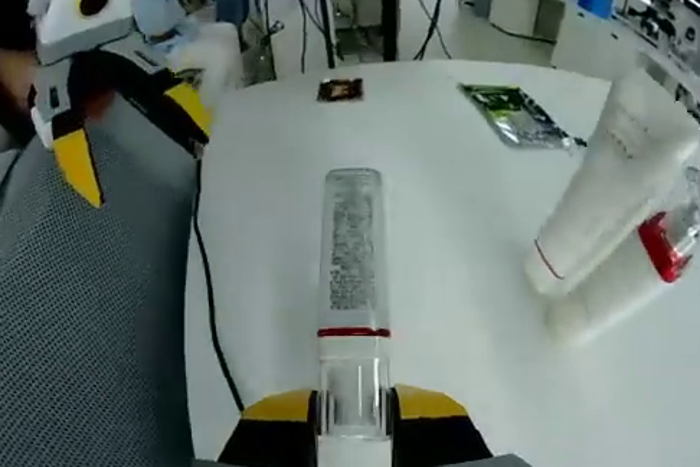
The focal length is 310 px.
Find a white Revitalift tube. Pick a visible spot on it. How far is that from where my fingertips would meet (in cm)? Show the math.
Where the fingertips would meet: at (380, 380), depth ≈ 12.8 cm
White Revitalift tube: at (355, 330), depth ≈ 11.0 cm
Forward = object depth - fingertip depth = 11.0 - 12.8 = -1.8 cm
Right of the fingertips ≈ -1.1 cm
Down from the fingertips ≈ -2.8 cm
Distance = sqrt(forward^2 + right^2 + down^2) = sqrt((-1.8)^2 + (-1.1)^2 + (-2.8)^2) = 3.5 cm
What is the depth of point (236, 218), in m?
0.276
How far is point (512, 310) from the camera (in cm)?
21.6
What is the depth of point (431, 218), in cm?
26.4
